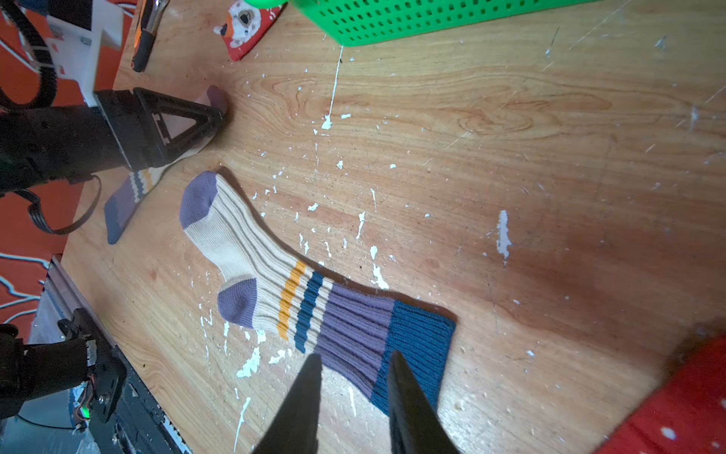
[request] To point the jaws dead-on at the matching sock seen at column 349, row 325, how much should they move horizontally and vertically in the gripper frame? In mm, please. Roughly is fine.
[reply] 6 mm to the left, then 69 mm down
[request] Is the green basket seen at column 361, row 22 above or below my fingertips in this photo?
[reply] above
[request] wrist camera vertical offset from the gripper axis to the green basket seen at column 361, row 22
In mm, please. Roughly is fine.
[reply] 129 mm up
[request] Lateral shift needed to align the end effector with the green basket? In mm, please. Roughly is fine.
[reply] 3 mm to the right
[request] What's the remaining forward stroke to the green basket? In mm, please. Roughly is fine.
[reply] 181 mm
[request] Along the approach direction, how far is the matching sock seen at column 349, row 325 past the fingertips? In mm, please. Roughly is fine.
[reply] 82 mm
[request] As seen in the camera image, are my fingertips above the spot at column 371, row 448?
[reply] yes
